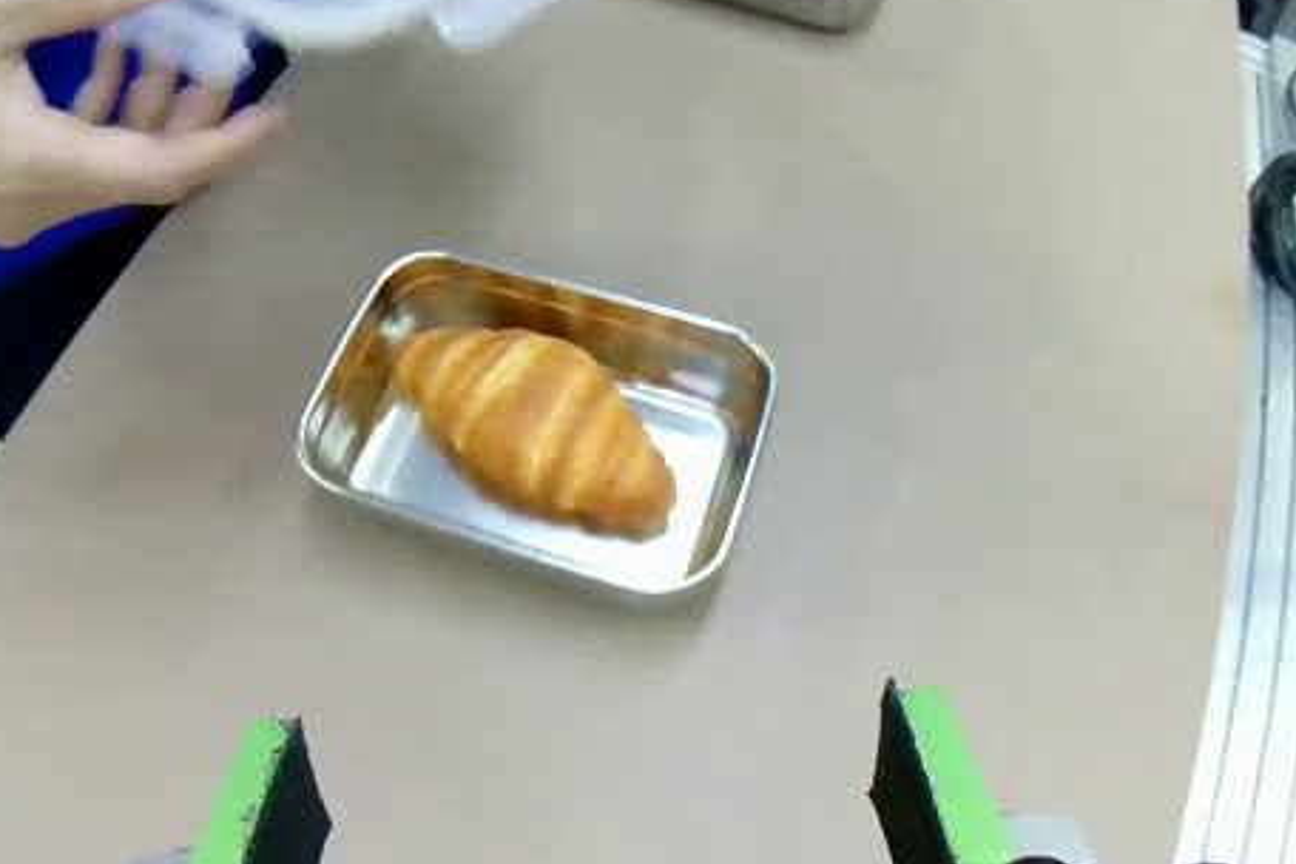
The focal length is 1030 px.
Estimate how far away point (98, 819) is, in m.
0.393
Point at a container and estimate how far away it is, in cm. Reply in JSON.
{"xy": [697, 376], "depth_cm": 47.0}
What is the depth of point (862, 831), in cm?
38.7
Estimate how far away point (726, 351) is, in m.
0.448
